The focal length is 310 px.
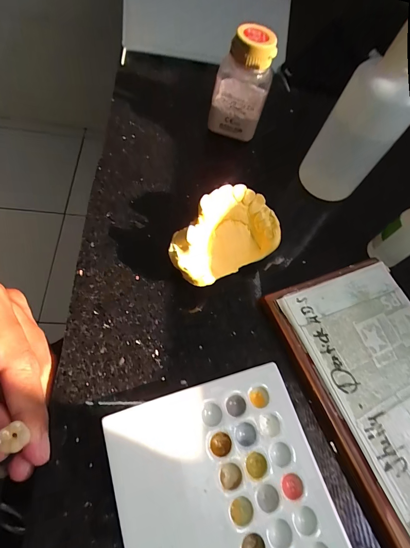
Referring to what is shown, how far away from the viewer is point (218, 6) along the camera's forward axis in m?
0.42

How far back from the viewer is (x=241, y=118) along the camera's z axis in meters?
0.25

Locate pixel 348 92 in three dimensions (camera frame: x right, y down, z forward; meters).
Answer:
(0.091, -0.115, 0.196)

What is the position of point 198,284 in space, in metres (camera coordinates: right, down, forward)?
(-0.004, 0.006, 0.174)

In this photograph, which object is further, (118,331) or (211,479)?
(118,331)

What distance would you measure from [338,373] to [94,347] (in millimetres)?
136

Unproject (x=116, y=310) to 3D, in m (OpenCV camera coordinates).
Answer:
(-0.052, 0.021, 0.181)

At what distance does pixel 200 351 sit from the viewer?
17.6 centimetres

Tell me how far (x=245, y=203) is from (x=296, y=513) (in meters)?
0.17

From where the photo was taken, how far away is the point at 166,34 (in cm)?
38.7

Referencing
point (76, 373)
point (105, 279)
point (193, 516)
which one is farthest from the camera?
point (105, 279)

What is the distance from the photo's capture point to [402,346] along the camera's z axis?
187 mm

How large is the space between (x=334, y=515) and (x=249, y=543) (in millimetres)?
43

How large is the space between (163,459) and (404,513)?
116 mm

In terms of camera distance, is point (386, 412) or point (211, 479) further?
point (386, 412)

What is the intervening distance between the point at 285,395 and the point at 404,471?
67 millimetres

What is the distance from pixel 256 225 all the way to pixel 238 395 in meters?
0.10

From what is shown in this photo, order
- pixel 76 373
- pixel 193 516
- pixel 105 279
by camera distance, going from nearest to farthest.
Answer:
pixel 193 516
pixel 76 373
pixel 105 279

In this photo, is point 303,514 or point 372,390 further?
point 372,390

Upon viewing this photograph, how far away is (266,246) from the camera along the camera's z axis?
0.19 m

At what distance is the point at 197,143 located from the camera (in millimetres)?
268

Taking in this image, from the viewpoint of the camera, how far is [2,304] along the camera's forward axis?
158mm

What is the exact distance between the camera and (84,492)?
141 millimetres
